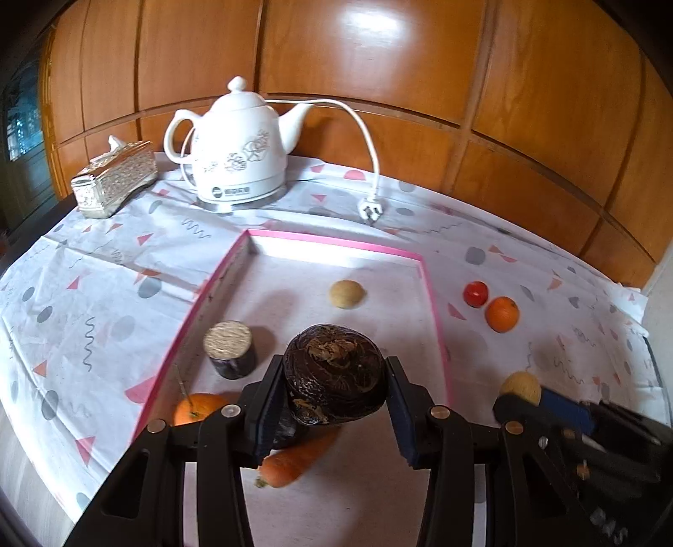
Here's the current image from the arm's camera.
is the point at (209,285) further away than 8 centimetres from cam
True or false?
true

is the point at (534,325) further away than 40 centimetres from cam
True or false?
false

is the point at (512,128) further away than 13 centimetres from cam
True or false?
true

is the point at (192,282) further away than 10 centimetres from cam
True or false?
true

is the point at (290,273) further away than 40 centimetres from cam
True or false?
false

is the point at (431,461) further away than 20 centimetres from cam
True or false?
false

